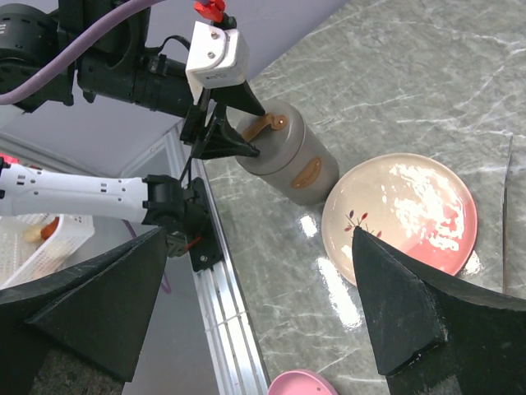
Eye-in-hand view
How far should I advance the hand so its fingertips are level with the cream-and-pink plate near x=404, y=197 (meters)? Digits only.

0.22

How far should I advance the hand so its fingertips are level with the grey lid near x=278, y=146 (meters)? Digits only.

0.23

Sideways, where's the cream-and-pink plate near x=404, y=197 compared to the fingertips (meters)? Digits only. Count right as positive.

0.20

